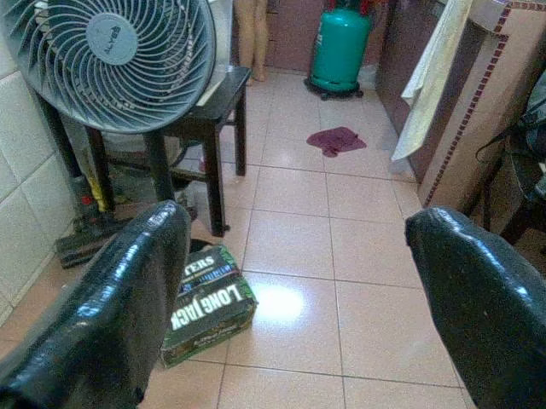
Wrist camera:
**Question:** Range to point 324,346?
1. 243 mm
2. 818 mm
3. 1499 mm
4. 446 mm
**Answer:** 2

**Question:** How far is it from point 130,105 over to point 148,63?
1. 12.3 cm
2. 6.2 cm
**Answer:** 2

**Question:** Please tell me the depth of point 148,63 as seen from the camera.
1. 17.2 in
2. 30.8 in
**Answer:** 1

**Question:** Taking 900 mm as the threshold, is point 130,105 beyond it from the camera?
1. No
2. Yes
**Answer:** 1

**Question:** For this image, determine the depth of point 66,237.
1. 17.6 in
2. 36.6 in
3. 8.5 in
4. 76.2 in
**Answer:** 2

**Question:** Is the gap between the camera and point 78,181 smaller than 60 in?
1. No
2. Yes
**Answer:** 2

